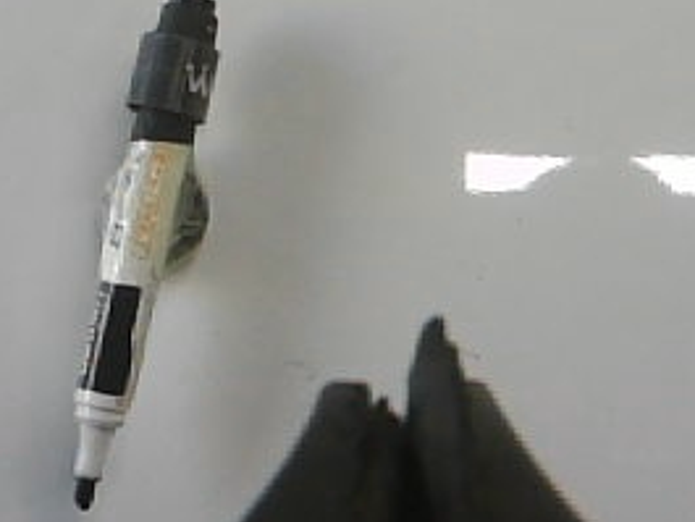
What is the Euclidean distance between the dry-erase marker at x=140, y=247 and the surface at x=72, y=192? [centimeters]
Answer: 4 cm.
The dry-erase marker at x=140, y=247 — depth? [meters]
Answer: 0.34 m.
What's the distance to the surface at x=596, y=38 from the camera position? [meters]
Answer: 0.36 m.
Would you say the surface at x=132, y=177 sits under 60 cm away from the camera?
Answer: Yes.
